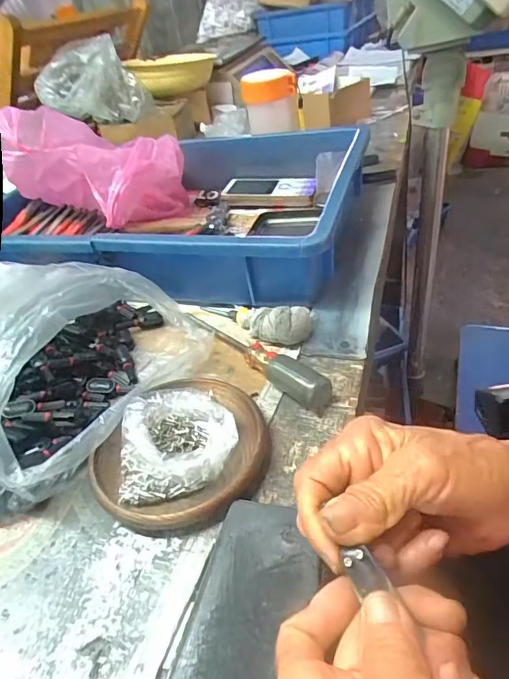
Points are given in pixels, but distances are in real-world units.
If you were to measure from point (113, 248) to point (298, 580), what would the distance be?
31.8cm

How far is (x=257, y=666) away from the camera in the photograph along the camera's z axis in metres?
0.209

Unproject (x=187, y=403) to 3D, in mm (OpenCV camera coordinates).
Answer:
(-46, 44, 325)

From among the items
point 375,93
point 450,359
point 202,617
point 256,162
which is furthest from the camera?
point 450,359

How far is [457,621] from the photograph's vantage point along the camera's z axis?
0.174 meters

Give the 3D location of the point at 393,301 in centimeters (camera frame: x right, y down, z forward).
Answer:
(35.9, -9.7, 121.3)

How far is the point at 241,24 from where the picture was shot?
4.470ft

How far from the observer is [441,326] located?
1352 millimetres

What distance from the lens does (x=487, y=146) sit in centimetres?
211.2

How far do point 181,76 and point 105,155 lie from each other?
1.689 feet

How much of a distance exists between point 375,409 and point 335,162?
65.1 cm

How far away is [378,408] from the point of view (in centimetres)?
105.3

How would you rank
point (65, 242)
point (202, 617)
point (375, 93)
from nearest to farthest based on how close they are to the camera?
point (202, 617), point (65, 242), point (375, 93)

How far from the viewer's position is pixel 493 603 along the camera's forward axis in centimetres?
28.8

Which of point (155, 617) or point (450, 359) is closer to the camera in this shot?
point (155, 617)

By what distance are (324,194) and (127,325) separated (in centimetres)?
28.1

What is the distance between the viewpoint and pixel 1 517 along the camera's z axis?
0.298 metres

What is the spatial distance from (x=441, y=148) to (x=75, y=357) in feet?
2.157

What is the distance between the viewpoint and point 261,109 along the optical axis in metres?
0.658

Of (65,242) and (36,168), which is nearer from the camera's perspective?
(65,242)

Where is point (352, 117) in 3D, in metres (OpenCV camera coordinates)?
(0.173, -0.394, 0.833)

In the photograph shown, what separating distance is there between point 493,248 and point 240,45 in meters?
1.092

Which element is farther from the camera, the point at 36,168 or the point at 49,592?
the point at 36,168
